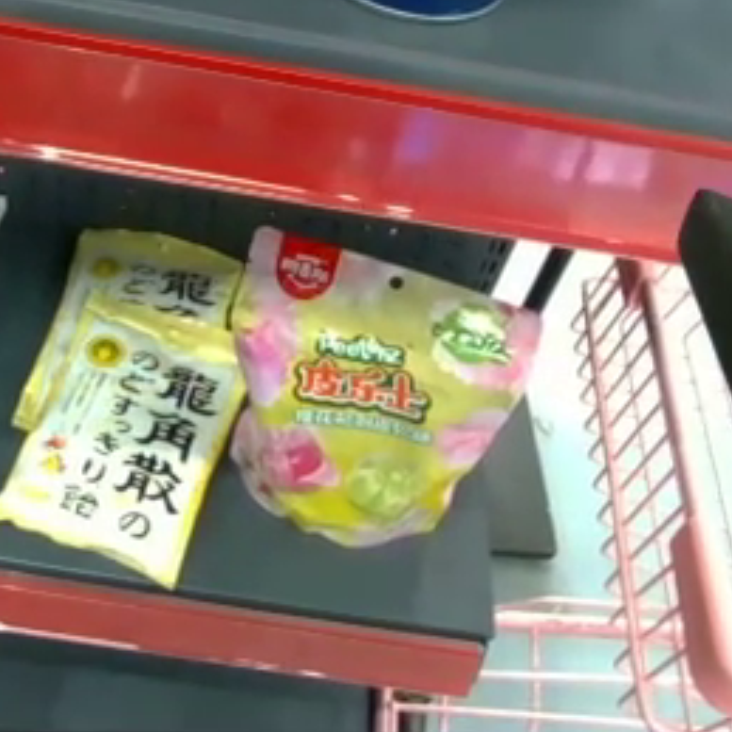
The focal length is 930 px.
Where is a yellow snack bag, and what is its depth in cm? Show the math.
Location: (122, 450)
Edge pixels: (78, 546), (162, 315)
Apparent span = √((162 - 78)² + (546 - 315)²) = 246 px
Real span ≈ 17.5 cm
Distance from the camera = focal length · real span / apparent span = 930 · 17.5 / 246 = 66.2 cm
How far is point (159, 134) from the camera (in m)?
0.280
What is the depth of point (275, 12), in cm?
28.2
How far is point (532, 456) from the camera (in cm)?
116.2
